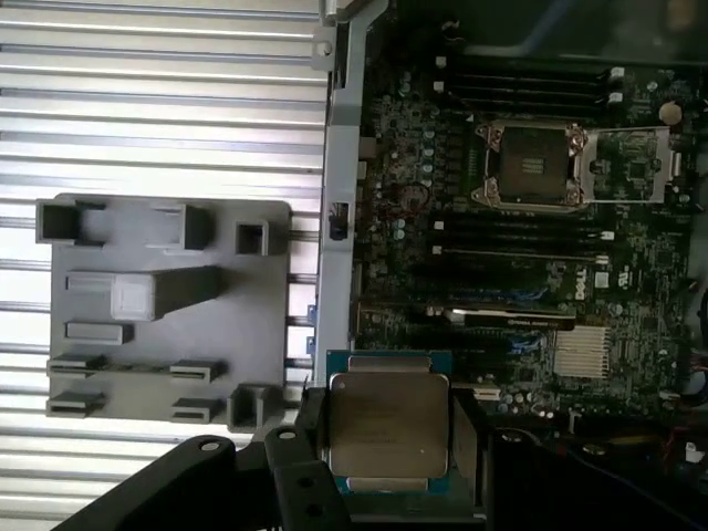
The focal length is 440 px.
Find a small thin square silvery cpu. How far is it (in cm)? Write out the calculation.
Pixel: (387, 430)
Endpoints: (387, 491), (390, 350)
Size in pixels = √((390 − 387)² + (491 − 350)²) = 141 px
True size ≈ 5.1 cm
Depth = focal length × true size ÷ size in pixels = 440 × 5.1 ÷ 141 = 15.9 cm
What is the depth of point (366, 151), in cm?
34.5
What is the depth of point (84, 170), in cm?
40.3
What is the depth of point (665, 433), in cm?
37.9
